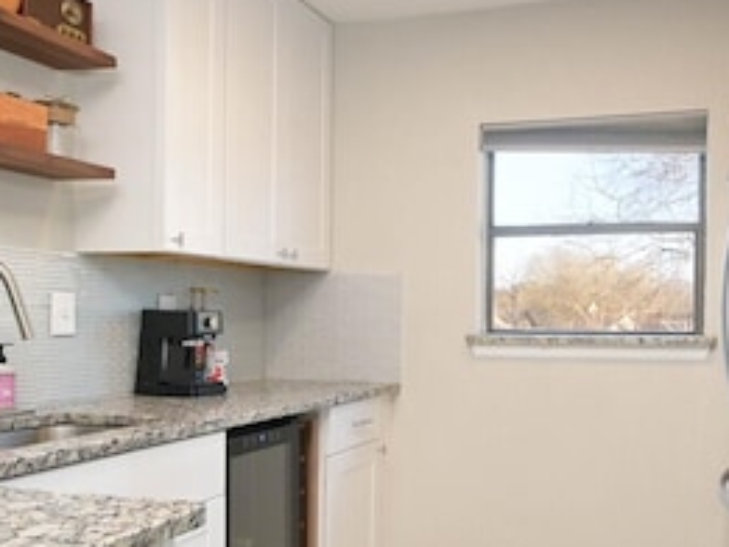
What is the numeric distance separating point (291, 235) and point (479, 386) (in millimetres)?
973

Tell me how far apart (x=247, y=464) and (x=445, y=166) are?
1.52 metres

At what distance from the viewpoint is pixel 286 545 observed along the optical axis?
8.45 ft

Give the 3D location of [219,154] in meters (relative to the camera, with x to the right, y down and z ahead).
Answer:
(-0.47, -0.40, 2.80)

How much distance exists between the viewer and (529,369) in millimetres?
3046

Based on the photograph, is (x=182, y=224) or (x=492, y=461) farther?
(x=492, y=461)

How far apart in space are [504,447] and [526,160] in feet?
3.95

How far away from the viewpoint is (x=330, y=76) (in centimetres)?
350

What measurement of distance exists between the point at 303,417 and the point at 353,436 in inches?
13.5

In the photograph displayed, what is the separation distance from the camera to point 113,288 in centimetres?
281

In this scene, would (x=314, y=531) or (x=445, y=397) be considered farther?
(x=445, y=397)

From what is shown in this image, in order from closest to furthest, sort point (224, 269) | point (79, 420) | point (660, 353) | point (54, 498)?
point (54, 498) < point (79, 420) < point (660, 353) < point (224, 269)

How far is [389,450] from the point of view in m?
3.27

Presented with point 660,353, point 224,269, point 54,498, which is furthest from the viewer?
point 224,269

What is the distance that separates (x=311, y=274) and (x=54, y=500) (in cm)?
238

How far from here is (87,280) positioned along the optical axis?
2716mm

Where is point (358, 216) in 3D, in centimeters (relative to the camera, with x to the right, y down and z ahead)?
(0, -24, 343)

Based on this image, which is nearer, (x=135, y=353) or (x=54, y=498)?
(x=54, y=498)

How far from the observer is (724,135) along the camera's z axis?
2758 mm

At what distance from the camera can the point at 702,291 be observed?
282 cm

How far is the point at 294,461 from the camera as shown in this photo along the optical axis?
2.63 m

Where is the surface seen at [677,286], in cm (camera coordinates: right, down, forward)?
(125, 5, 289)

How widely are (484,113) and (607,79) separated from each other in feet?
1.71
